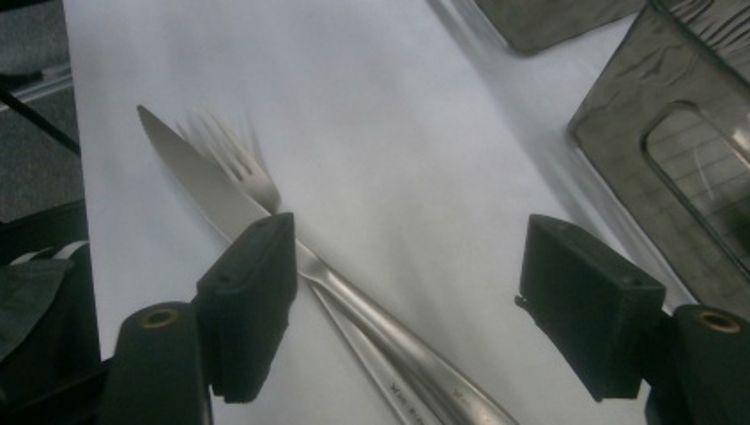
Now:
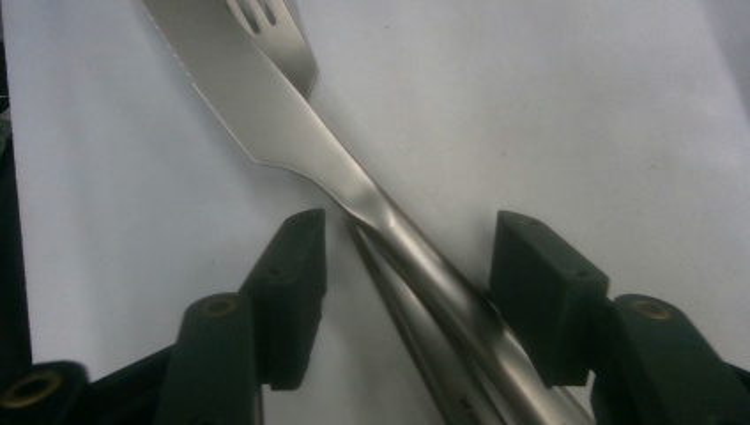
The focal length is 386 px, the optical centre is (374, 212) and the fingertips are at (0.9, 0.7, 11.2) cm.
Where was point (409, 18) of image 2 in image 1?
[333, 158]
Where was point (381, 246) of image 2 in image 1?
[333, 301]
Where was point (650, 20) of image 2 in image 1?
[476, 135]
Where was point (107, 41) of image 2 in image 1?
[149, 199]
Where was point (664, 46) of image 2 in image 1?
[487, 149]
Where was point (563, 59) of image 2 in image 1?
[429, 166]
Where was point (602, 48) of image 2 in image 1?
[451, 156]
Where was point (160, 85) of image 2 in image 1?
[182, 221]
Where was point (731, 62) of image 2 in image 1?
[529, 152]
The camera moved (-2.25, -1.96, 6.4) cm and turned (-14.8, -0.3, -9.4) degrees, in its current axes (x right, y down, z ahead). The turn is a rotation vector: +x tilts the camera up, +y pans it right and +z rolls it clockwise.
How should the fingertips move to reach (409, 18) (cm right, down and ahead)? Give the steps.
Match in image 1: (333, 158)
Lens distortion: small
Corrected for the turn = (333, 158) rotated by (14.8, 0.3, 9.4) degrees = (351, 44)
Shift in x = 351 - 409 = -58 px
Pixels from centre = 351 - 374 = -23 px
Depth = (focal length * move right - pixels from centre * move ahead) / shift = (386 * (-2.25) - (-23) * 6.4) / (-58) = (-868.5 - (-147.2)) / (-58) = -721.3 / (-58) = 12.4 cm
Right of the camera = (x - centre x) * depth / focal length = (409 - 374) * 12.4 / 386 = 1.1 cm
Down from the camera = (y - centre y) * depth / focal length = (18 - 212) * 12.4 / 386 = -6.2 cm
Offset = (right, down, depth) - fingertips = (1.1, -6.2, 12.4) - (0.9, 0.7, 11.2) = (0.2, -6.9, 1.2) cm
Between the fingers? no
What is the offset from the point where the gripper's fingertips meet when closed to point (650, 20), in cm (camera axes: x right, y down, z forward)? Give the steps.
Match in image 1: (476, 135)
Lens distortion: small
Corrected for the turn = (476, 135) rotated by (14.8, 0.3, 9.4) degrees = (508, 44)
Shift in x = 508 - 650 = -142 px
Pixels from centre = 508 - 374 = 134 px
Depth = (focal length * move right - pixels from centre * move ahead) / shift = (386 * (-2.25) - 134 * 6.4) / (-142) = (-868.5 - 857.6) / (-142) = -1726.1 / (-142) = 12.2 cm
Right of the camera = (x - centre x) * depth / focal length = (650 - 374) * 12.2 / 386 = 8.7 cm
Down from the camera = (y - centre y) * depth / focal length = (20 - 212) * 12.2 / 386 = -6.1 cm
Offset = (right, down, depth) - fingertips = (8.7, -6.1, 12.2) - (0.9, 0.7, 11.2) = (7.8, -6.8, 1.0) cm
Between the fingers? no
